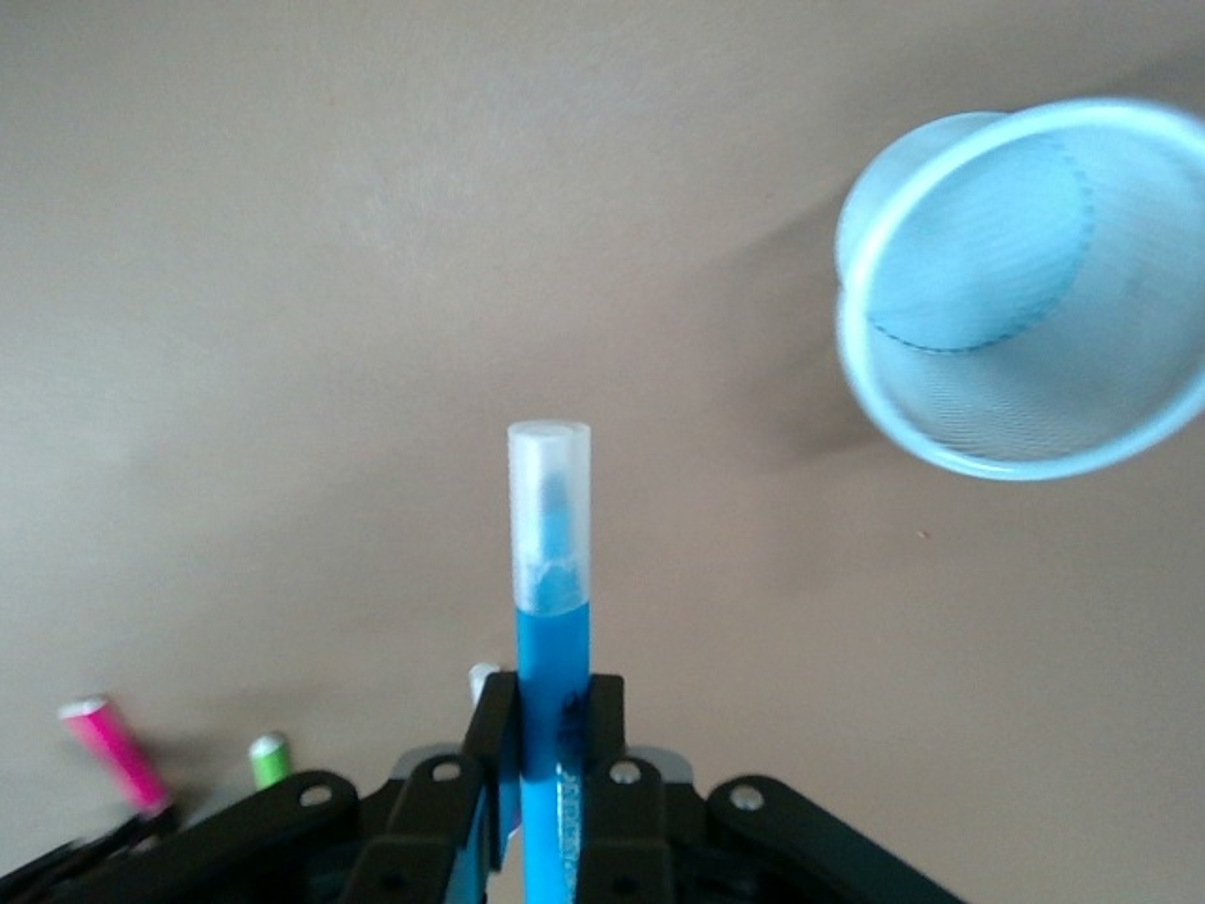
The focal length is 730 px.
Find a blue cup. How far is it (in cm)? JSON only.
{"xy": [1025, 292], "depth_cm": 25.1}
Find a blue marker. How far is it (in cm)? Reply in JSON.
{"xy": [552, 565], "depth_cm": 13.8}
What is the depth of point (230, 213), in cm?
31.4
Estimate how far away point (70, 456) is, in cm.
40.1
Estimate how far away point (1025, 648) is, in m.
0.32
